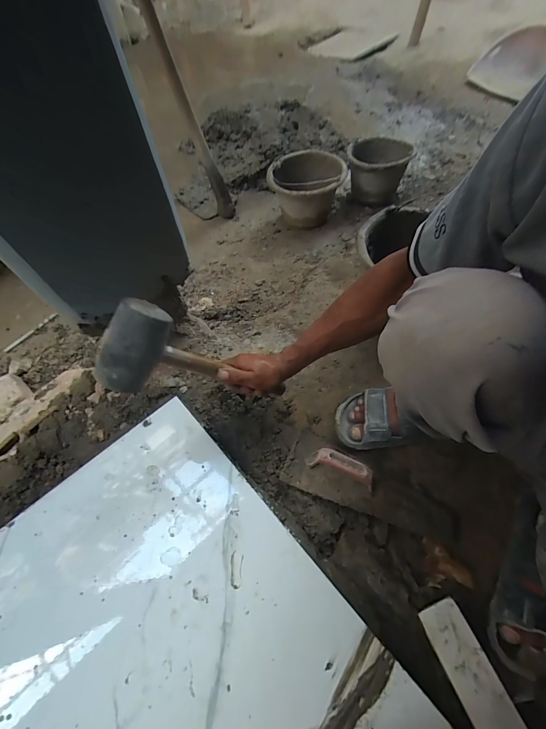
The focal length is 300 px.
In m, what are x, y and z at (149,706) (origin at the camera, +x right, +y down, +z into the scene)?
(-0.155, 0.429, 0.382)

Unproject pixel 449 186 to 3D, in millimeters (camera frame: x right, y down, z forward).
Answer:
(704, -710, 1215)

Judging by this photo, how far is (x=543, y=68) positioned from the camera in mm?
1745

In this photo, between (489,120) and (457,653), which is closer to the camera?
(457,653)

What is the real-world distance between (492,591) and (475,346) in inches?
18.91

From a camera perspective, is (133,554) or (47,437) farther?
(47,437)

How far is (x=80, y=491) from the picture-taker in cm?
51.5

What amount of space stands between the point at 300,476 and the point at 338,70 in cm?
270.1

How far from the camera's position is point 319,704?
0.374 metres

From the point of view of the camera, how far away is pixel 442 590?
1.490ft

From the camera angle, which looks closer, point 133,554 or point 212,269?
point 133,554

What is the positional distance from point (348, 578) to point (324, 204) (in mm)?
1021

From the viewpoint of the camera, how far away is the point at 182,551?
46.5 centimetres

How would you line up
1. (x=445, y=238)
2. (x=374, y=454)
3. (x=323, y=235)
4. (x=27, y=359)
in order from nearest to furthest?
(x=445, y=238), (x=374, y=454), (x=27, y=359), (x=323, y=235)

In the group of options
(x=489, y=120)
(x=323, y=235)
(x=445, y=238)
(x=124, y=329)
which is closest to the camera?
(x=445, y=238)

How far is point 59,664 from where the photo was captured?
40.6 cm

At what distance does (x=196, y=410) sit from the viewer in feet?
1.988

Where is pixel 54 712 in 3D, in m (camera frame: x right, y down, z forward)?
(-0.276, 0.439, 0.384)

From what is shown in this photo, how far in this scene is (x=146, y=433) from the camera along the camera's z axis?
1.850 feet

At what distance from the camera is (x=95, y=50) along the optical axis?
333 millimetres

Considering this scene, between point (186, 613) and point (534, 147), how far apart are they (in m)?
0.611

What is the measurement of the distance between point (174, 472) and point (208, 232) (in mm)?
901

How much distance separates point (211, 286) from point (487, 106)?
176.8 centimetres
